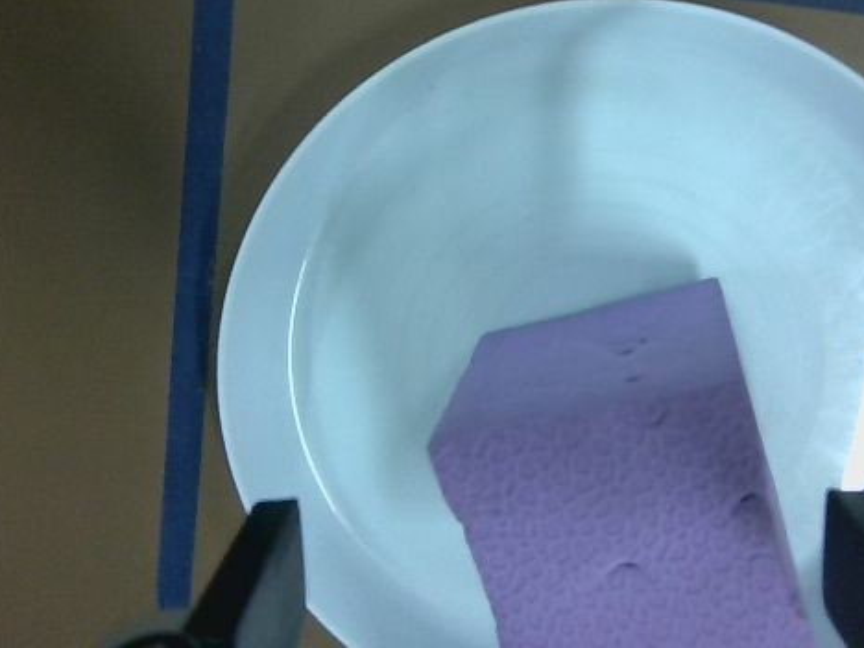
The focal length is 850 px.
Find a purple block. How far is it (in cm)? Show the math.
Pixel: (597, 453)
Endpoints: (468, 537), (764, 459)
Size in pixels = sqrt((764 - 468)**2 + (537 - 459)**2) = 306 px
Actual size ~ 5.4 cm
Depth = focal length * actual size / size in pixels = 850 * 5.4 / 306 = 15.0 cm
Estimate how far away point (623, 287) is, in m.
0.21
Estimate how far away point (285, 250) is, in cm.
20.4
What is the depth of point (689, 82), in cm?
19.7
